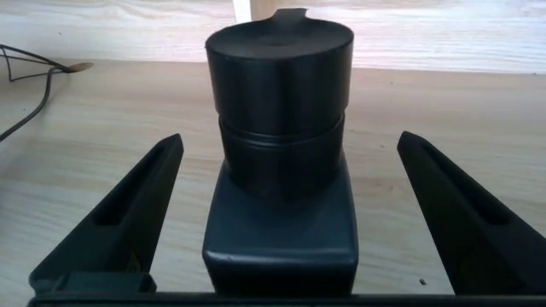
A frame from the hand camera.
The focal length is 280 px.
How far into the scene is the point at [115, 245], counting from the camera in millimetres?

68 millimetres

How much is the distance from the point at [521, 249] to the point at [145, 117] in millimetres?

305 millimetres

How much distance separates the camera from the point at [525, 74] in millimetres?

285 millimetres

